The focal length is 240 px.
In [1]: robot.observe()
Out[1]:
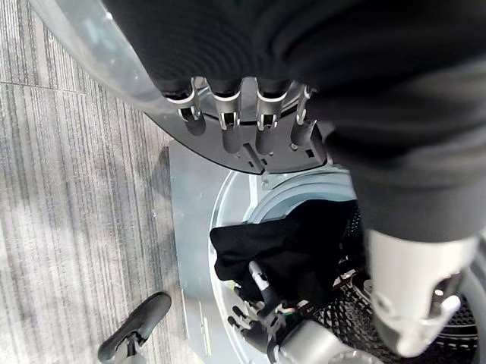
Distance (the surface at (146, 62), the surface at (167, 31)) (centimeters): 2.1
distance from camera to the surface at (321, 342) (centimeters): 30.5
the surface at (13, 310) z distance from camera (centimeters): 44.7
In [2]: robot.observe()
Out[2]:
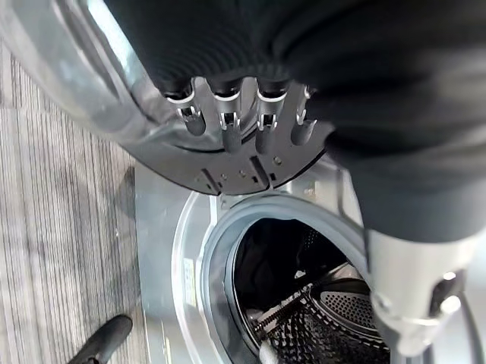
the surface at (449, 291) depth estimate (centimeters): 7.1
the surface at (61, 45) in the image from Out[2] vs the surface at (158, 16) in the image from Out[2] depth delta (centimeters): 15.7
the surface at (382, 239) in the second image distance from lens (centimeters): 7.4
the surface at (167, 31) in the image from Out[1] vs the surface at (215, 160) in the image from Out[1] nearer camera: surface at (167, 31) in the image from Out[1]
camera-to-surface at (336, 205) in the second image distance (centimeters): 27.0
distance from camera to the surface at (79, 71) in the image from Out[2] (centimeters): 23.4
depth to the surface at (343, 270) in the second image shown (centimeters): 69.5
